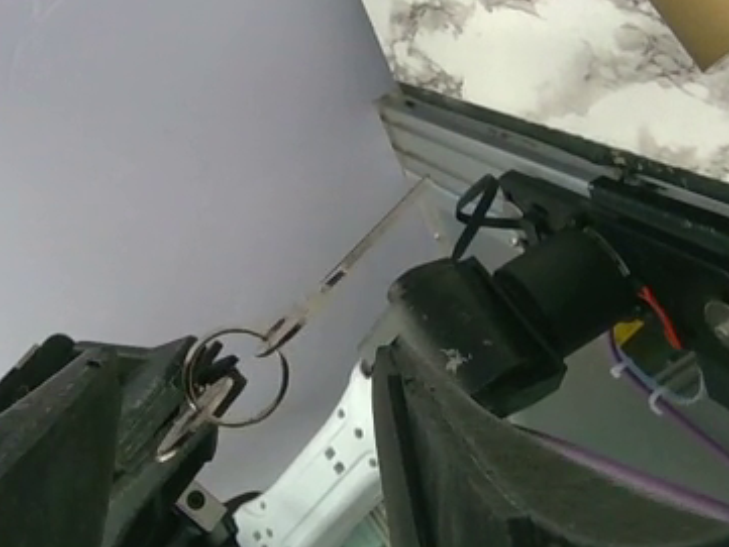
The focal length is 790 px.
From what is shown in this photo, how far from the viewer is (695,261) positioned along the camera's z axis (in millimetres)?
391

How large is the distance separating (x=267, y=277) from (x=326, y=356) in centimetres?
10.5

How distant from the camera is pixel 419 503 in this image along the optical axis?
10.4 centimetres

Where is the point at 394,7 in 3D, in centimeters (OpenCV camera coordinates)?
(2.0, -18.5, 55.0)

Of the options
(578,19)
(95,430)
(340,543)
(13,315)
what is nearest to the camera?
(95,430)

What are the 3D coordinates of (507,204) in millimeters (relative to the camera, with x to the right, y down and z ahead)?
(95, -46, 544)

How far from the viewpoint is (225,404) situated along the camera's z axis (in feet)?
0.586

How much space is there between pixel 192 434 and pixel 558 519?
0.122 meters

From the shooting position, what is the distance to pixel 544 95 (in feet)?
1.457

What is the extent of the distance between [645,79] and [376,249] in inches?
15.79

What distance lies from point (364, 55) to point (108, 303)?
0.301 meters

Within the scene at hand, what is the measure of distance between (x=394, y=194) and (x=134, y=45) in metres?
0.266

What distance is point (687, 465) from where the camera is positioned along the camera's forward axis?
1.788 ft

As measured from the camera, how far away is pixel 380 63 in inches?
26.58

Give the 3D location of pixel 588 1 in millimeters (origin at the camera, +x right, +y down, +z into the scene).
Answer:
(100, -122, 363)

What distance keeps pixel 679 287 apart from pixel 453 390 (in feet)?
1.095

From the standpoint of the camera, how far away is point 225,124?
2.099 feet

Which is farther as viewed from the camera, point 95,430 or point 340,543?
point 340,543

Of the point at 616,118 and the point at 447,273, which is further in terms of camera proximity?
the point at 447,273

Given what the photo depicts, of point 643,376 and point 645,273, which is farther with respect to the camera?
point 643,376

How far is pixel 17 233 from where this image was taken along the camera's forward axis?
0.602 metres

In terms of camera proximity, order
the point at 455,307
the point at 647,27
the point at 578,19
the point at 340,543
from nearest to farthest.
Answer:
the point at 647,27 < the point at 578,19 < the point at 455,307 < the point at 340,543

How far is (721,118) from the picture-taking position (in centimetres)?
33.3
